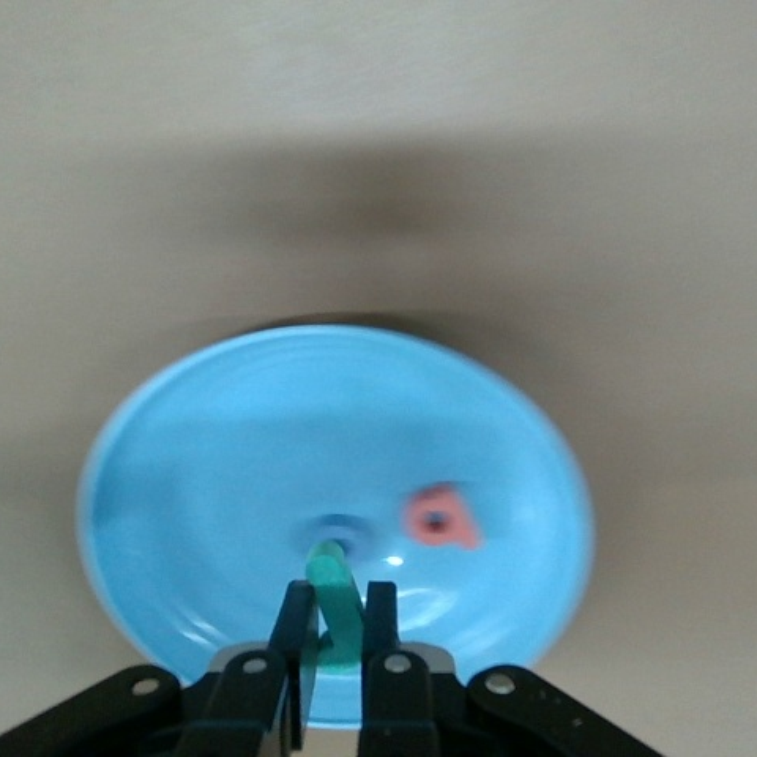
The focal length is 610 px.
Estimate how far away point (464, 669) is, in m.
0.27
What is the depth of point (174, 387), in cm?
21.1
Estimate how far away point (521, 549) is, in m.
0.25
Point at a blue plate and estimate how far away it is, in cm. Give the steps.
Position in the image: (276, 442)
Opposite edges: (79, 505), (587, 500)
Span in the image = √((587 - 79)² + (505 - 500)²) = 508 px
Actual span ≈ 18.9 cm
Distance from the camera = focal length × actual span / span in the image = 610 × 18.9 / 508 = 22.7 cm
